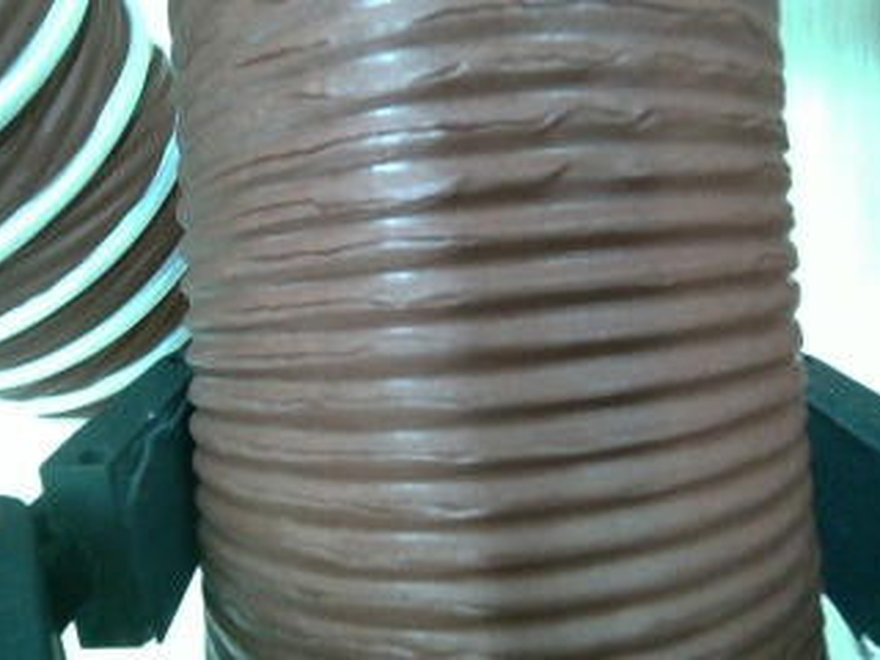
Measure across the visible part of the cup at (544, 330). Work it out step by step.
Actual size ≈ 6.8 cm
Endpoints: (193, 330), (798, 330)
Size in pixels = 798 - 193 = 605 px
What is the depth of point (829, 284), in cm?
18.9
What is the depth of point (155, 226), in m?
0.115
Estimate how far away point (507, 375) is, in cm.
5.3
